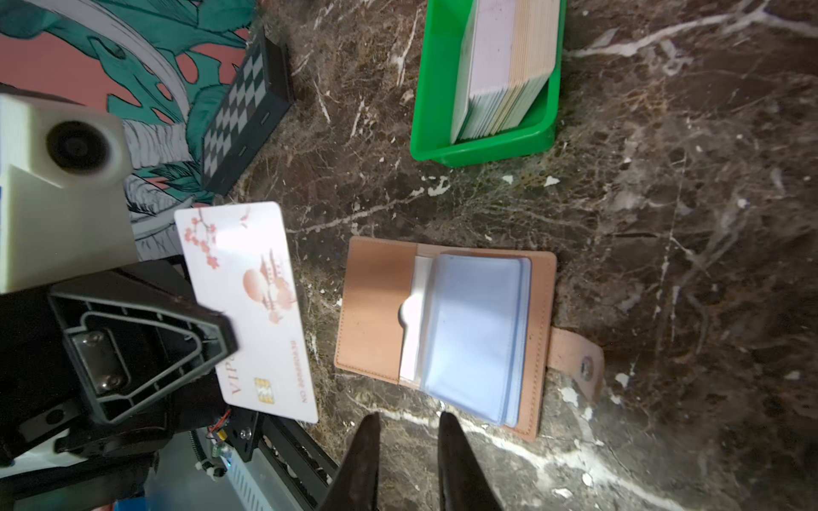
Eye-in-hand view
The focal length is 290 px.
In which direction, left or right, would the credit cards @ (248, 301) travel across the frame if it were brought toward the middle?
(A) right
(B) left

A

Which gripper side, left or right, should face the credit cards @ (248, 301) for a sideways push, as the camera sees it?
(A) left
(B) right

A

